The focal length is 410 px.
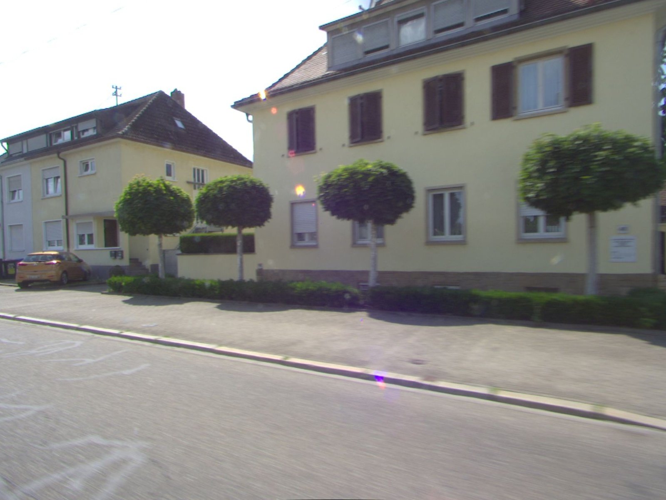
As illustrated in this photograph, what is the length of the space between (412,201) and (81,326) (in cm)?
804

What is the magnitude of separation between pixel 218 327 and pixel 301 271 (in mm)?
6452

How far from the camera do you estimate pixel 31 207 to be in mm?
24526

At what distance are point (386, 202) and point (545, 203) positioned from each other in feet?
11.1

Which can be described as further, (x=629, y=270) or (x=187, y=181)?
(x=187, y=181)

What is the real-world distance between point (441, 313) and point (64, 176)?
22654 millimetres

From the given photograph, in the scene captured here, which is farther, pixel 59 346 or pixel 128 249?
pixel 128 249

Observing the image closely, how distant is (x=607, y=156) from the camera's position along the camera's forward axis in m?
7.01

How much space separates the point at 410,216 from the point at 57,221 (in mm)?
20981

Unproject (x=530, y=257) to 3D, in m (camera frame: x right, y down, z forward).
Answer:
(5.17, 0.20, 10.68)

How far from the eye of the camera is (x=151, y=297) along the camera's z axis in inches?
530

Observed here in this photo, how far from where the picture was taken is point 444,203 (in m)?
12.1

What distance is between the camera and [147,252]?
2131 centimetres

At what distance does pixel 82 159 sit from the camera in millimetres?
21705

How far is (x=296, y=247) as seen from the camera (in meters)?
14.5

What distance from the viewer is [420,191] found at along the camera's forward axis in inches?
480

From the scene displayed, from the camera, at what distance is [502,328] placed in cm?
754

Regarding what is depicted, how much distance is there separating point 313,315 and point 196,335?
279cm

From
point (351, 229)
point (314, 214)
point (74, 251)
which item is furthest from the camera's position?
point (74, 251)

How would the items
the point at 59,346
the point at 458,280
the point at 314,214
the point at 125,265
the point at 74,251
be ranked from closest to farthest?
the point at 59,346, the point at 458,280, the point at 314,214, the point at 125,265, the point at 74,251

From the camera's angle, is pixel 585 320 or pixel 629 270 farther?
pixel 629 270

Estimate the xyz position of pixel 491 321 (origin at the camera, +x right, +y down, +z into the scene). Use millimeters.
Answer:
(3078, 1345, 7913)

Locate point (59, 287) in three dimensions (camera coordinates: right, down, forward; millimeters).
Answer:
(-11777, 1569, 17627)
